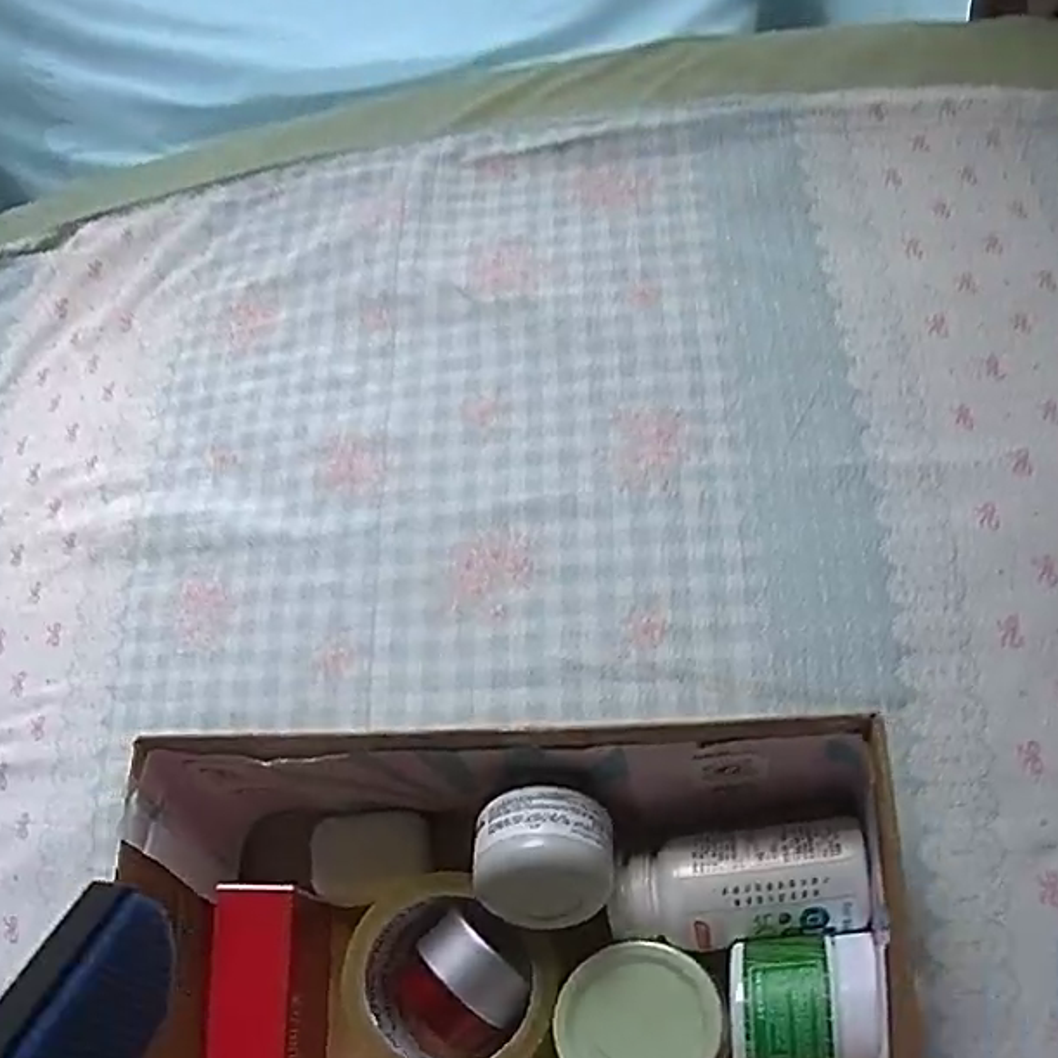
(1) If a marble started at the red box at (264, 1020) and rolled straight toward the left edge of the photo, would it cross the photo's centre line?
Solution: no
(2) If this image were a map with north pointing up, which of the white bottle at (750, 877) or the tape roll would lie further north?
Solution: the white bottle
(3) Which side of the frame should the arm head for if it wants to avoid the green-labelled bottle at (802, 1020): right or left?
Solution: left
